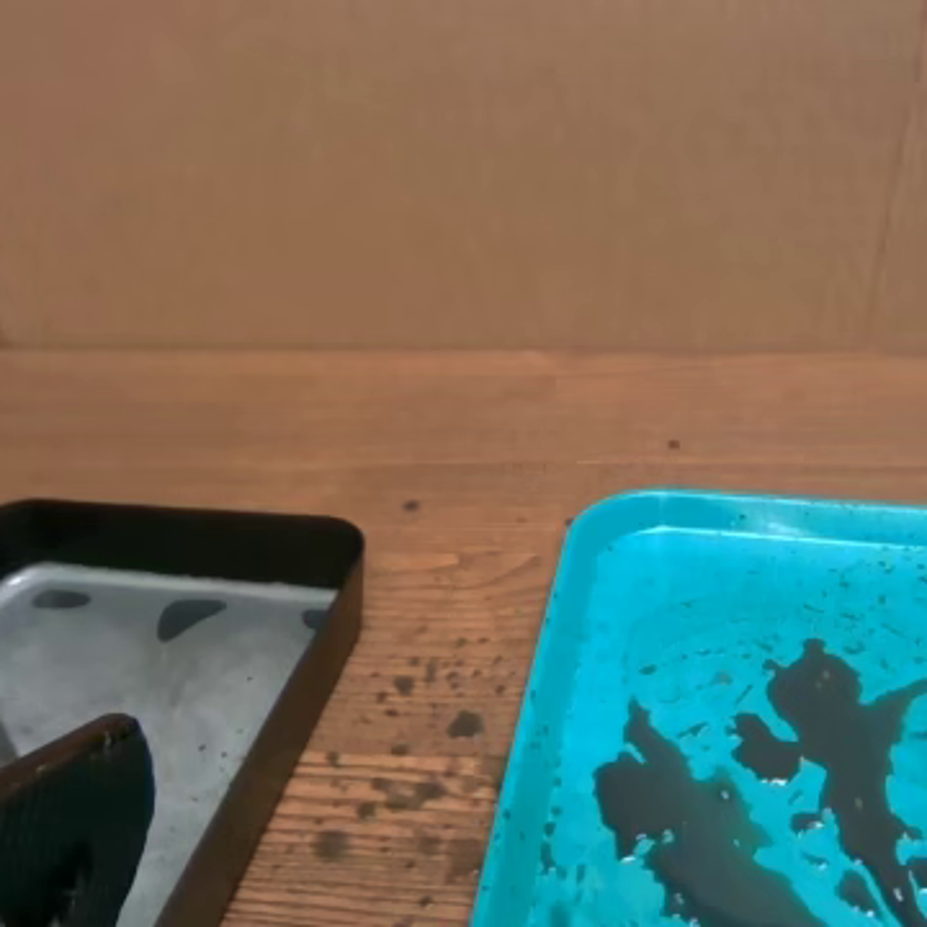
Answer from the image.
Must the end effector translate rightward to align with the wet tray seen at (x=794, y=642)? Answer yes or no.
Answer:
yes
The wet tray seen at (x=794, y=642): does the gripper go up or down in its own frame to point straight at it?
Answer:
down
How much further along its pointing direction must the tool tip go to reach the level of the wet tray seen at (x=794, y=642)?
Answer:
20.3 centimeters
